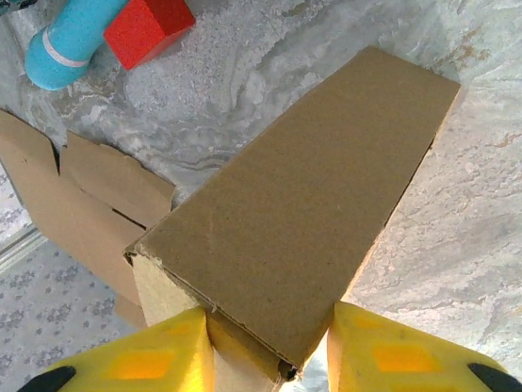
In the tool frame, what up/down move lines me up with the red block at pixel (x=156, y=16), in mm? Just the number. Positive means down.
-71
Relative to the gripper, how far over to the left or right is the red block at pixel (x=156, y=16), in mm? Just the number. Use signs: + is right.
-68
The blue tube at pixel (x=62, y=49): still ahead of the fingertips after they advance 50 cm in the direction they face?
Nope
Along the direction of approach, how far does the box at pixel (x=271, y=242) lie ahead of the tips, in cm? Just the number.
1.3
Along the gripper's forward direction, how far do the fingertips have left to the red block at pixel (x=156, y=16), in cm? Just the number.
17.6
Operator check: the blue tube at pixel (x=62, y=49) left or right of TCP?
left
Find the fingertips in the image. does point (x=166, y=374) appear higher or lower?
Lower
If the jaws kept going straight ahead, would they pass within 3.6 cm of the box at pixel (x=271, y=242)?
Yep
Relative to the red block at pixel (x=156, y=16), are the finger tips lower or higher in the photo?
Lower
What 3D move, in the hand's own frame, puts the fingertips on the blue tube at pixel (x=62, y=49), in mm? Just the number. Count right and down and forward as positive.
(-159, -48, 231)
